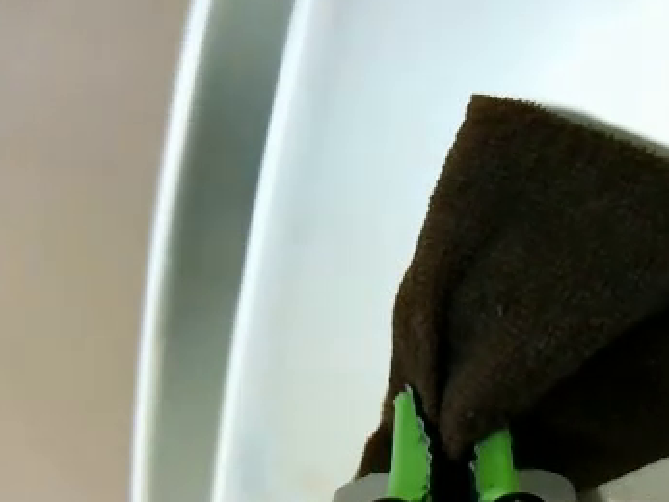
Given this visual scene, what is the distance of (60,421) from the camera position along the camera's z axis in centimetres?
28.2

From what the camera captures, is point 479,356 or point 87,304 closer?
point 479,356

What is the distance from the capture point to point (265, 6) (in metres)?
0.189

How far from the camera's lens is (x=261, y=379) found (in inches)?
8.44

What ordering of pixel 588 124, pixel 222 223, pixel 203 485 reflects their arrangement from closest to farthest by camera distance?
pixel 588 124 < pixel 222 223 < pixel 203 485

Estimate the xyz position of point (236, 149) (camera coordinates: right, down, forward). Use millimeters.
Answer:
(-28, -29, 199)

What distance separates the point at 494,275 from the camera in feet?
0.423

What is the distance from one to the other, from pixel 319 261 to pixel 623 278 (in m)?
0.096

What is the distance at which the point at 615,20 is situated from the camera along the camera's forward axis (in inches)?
5.83

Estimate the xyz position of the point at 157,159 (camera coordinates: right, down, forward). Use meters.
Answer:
(-0.060, -0.030, 0.230)

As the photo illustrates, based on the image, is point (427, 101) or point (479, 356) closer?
point (479, 356)

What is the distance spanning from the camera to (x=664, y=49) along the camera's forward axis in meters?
0.143

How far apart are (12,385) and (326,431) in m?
0.176

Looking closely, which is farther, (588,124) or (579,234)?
(588,124)

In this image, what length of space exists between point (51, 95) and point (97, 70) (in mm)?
31

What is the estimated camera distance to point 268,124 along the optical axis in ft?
0.661

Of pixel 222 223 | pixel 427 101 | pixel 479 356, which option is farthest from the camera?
pixel 222 223

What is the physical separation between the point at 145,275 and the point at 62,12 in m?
0.110

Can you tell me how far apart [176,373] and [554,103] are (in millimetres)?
135

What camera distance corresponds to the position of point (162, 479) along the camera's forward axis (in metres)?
0.220

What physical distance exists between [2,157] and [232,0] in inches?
6.17

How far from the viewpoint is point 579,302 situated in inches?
4.77

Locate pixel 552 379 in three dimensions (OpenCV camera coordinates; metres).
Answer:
(0.038, 0.023, 0.119)
